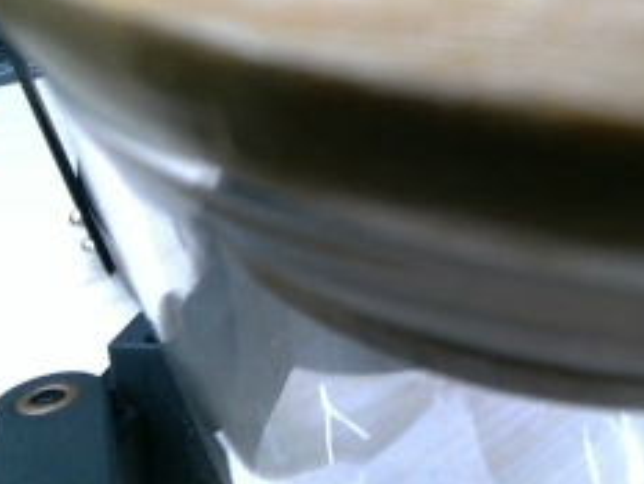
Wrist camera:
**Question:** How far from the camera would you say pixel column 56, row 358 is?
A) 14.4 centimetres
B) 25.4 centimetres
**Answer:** B) 25.4 centimetres

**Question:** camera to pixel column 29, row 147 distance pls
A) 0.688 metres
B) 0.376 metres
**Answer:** B) 0.376 metres

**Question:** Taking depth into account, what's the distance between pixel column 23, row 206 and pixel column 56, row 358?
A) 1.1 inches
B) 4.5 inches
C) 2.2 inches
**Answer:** B) 4.5 inches

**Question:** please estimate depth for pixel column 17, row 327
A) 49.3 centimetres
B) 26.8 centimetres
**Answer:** B) 26.8 centimetres

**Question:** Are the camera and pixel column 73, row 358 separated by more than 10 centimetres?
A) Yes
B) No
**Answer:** A) Yes

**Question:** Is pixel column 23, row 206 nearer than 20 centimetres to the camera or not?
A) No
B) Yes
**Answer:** A) No

